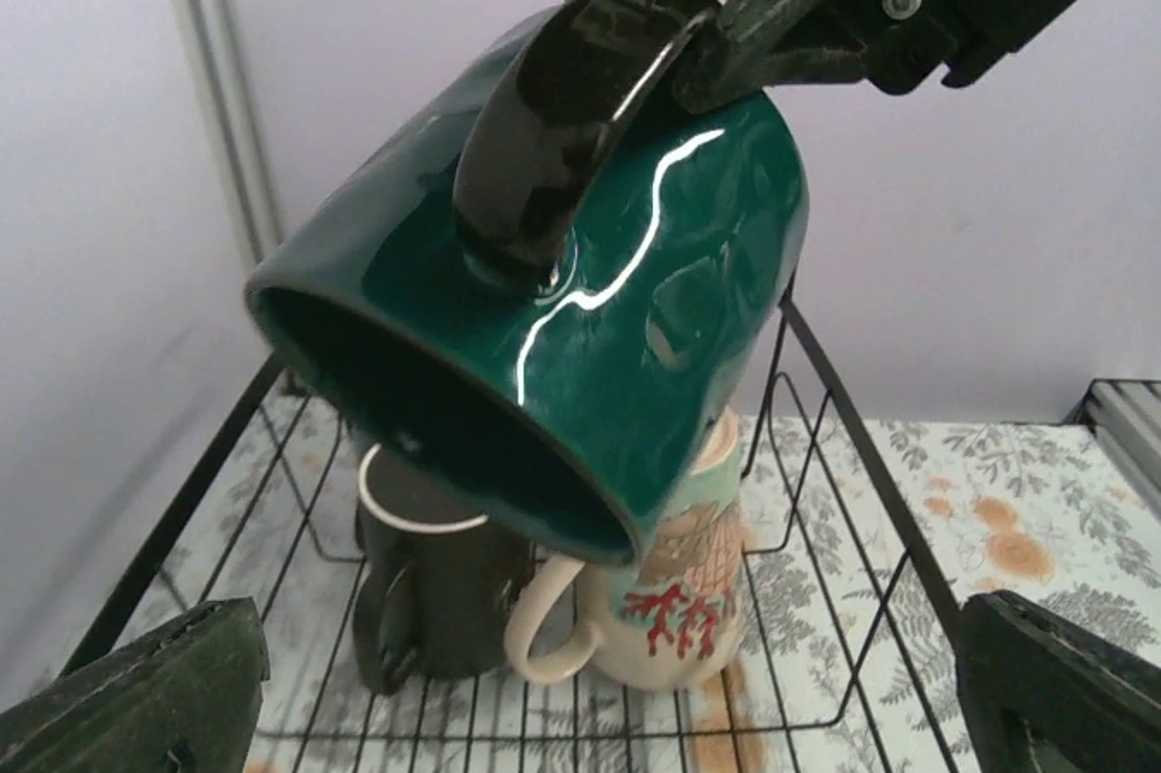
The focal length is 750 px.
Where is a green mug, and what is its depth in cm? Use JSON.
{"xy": [519, 295], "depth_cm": 10.4}
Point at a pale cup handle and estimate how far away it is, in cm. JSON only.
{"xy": [548, 668], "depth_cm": 37.5}
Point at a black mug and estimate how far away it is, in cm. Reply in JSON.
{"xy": [448, 565], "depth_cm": 34.4}
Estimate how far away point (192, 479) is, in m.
0.329
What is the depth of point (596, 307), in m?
0.110
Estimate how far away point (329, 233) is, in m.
0.114
